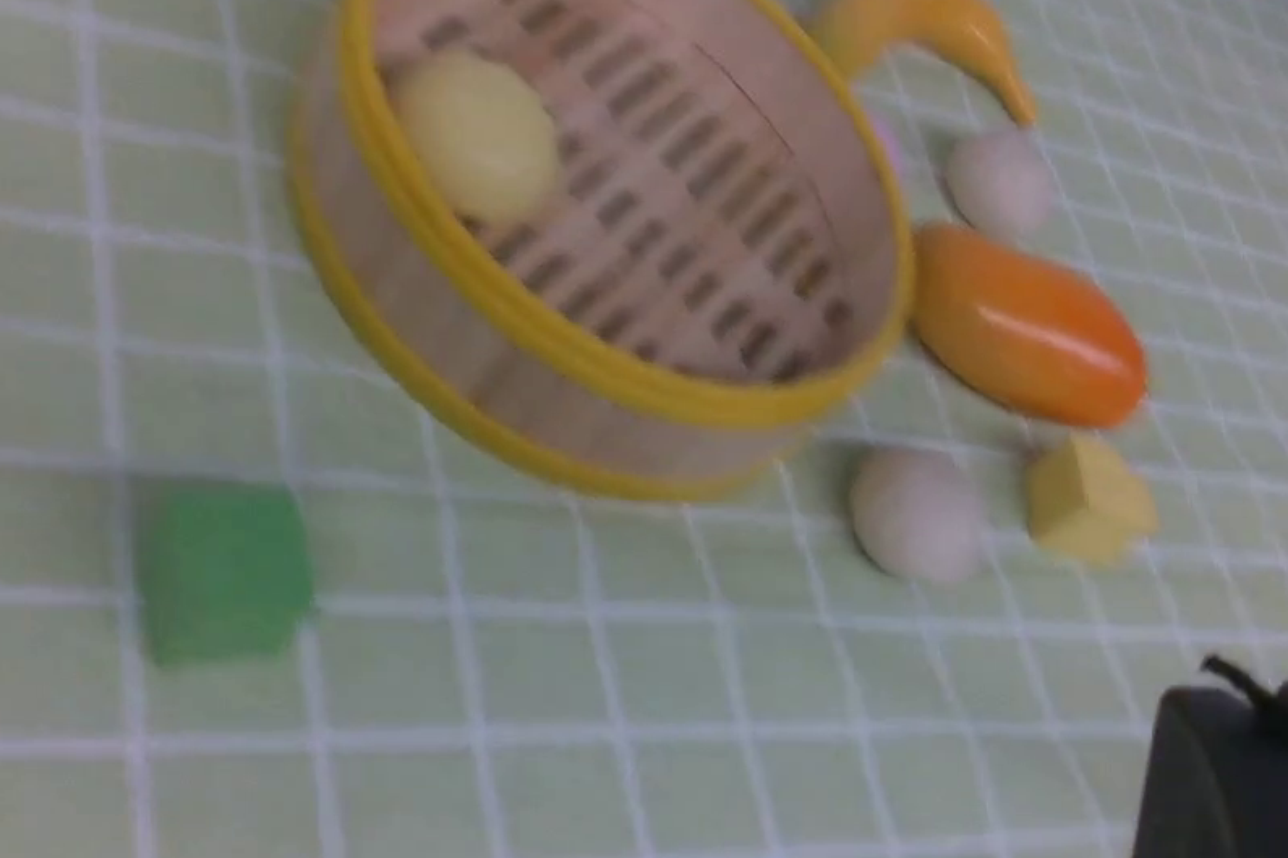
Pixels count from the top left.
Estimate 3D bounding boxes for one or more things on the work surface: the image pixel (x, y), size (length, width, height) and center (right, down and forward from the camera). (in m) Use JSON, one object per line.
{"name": "green block", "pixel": [224, 572], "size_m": [0.040, 0.039, 0.034], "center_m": [-0.117, 0.043, 0.402]}

